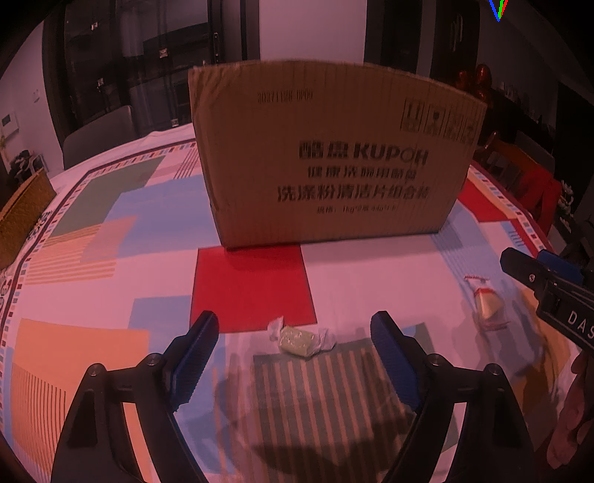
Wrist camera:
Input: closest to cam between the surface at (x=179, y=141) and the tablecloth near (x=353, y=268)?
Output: The tablecloth near (x=353, y=268)
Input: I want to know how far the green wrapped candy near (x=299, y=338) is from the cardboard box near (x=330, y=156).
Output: 12.4 cm
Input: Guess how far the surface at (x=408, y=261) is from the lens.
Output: 19.7 cm
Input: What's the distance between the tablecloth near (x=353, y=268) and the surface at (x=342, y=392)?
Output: 10.4 cm
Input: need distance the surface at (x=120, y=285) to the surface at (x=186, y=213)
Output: 11.3 cm
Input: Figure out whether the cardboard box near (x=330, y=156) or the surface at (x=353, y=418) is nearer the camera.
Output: The surface at (x=353, y=418)
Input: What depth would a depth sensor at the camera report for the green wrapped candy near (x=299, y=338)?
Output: 14.5 cm
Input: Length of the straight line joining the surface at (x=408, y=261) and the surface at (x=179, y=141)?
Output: 49.9 cm
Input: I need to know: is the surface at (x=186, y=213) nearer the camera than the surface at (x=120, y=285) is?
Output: No
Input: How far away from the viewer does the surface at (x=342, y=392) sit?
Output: 12.6 cm
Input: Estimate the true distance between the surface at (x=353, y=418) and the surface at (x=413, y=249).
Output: 16.5 cm
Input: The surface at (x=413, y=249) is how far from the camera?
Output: 20.7 cm
